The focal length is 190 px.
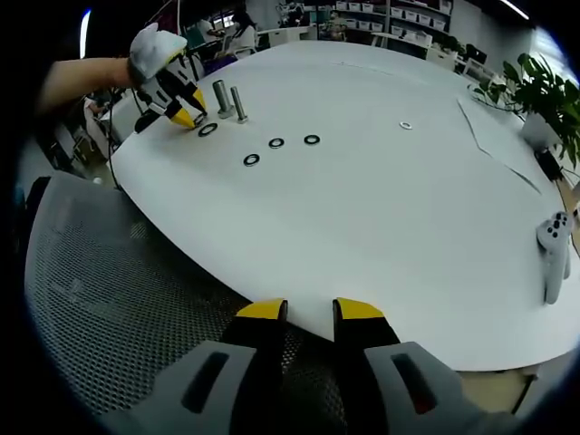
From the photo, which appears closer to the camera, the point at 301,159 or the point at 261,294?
the point at 261,294

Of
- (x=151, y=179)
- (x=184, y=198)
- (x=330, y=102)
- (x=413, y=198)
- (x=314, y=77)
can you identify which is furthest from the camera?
(x=314, y=77)

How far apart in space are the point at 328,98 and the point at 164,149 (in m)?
0.306

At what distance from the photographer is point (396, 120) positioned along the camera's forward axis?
243mm

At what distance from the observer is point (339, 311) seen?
9.9 cm

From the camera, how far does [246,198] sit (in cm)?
18.3

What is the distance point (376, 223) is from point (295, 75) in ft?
1.344

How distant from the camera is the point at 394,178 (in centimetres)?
18.2

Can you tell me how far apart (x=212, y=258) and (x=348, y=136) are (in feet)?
0.680

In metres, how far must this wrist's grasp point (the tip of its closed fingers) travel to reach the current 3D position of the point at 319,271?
0.018

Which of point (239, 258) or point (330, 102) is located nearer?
point (239, 258)

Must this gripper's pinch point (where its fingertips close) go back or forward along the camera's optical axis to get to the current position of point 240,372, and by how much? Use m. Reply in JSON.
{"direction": "back", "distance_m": 0.082}

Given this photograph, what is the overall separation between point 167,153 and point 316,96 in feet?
0.915

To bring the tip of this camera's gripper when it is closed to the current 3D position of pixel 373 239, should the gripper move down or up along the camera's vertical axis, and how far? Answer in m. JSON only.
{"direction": "up", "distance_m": 0.035}

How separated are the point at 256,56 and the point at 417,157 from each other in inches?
31.78

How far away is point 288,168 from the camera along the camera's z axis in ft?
0.655

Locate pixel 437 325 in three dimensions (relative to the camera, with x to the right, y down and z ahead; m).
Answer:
(0.109, 0.089, 0.105)

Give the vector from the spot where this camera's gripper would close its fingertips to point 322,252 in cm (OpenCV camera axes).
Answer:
(0.5, -2.6, 2.1)

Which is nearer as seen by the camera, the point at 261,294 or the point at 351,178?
the point at 261,294

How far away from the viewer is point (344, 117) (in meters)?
0.248

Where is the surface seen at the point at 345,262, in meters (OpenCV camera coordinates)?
(0.034, 0.036, 0.143)

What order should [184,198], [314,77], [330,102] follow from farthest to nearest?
[314,77] → [330,102] → [184,198]

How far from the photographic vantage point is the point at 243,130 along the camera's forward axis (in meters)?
0.251

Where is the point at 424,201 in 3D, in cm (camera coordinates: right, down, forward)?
(12.5, -1.4, 16.5)

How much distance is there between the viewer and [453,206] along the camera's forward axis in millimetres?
159

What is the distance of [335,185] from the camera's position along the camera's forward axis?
0.599ft

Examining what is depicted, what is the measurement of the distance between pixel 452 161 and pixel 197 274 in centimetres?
33.2
